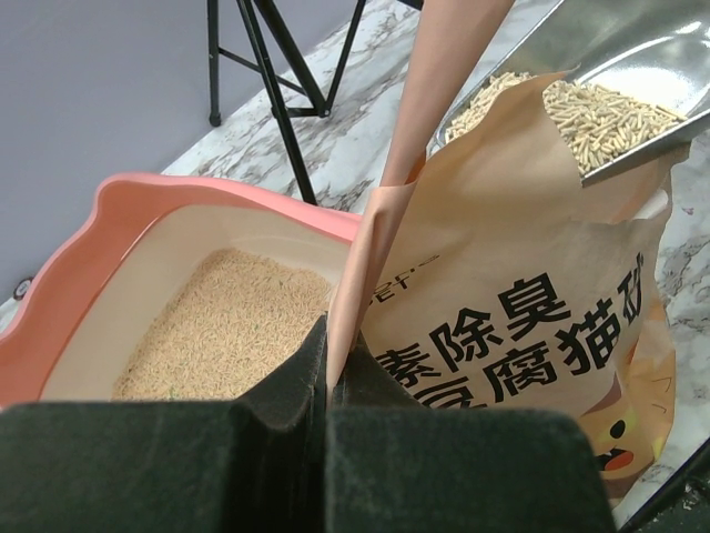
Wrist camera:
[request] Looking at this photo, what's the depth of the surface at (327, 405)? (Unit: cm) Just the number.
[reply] 7.8
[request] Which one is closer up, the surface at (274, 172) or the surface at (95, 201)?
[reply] surface at (95, 201)
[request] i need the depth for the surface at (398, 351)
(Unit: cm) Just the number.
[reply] 15.7
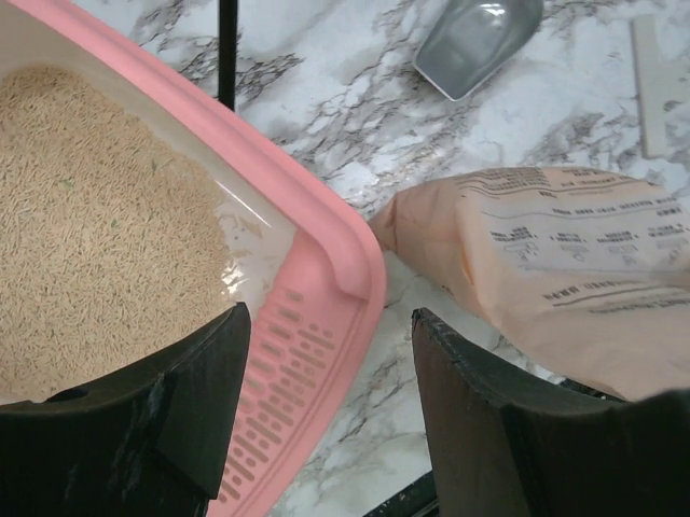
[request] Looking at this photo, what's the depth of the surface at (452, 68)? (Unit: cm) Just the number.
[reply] 39.0
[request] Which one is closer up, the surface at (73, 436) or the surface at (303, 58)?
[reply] surface at (73, 436)
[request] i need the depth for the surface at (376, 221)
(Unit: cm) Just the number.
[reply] 36.6
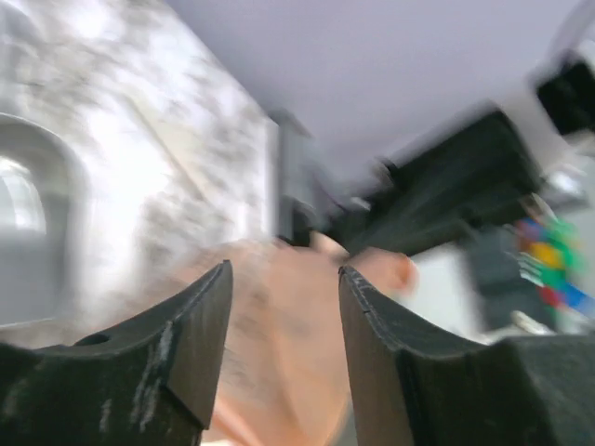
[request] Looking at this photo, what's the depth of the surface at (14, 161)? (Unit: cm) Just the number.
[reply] 26.1
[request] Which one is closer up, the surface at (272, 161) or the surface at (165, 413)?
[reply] surface at (165, 413)
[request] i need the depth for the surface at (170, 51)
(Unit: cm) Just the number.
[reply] 45.8
